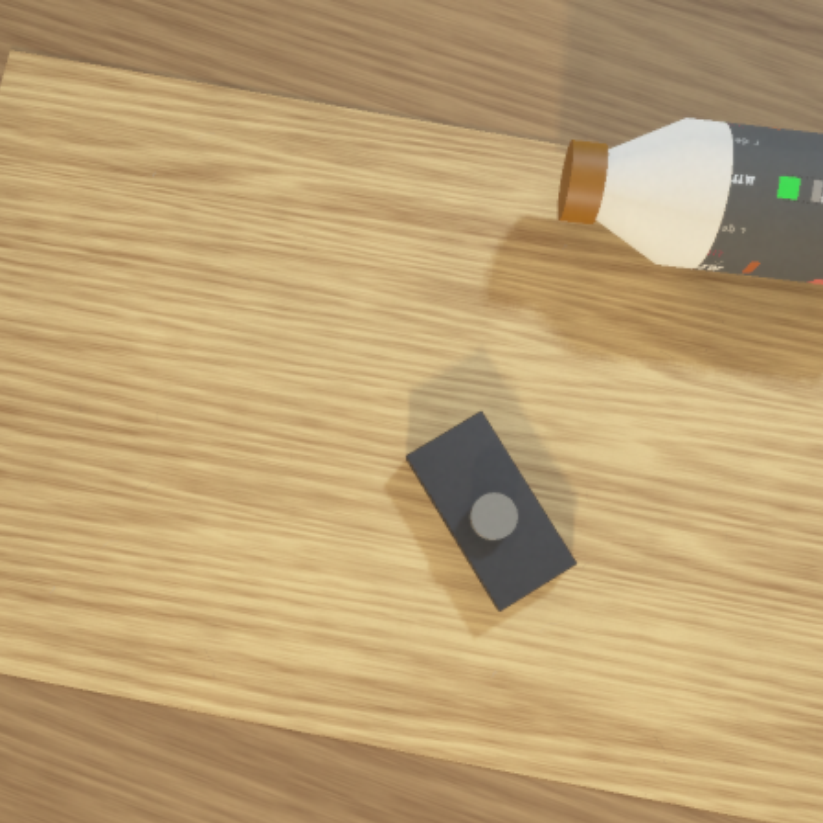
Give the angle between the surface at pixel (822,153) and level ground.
19 degrees
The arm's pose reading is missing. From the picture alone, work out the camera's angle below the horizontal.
80 degrees
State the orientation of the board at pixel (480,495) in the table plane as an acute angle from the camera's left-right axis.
59 degrees
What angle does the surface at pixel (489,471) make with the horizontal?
0 degrees
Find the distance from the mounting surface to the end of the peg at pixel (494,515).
0.8 cm
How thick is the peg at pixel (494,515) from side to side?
1.7 cm
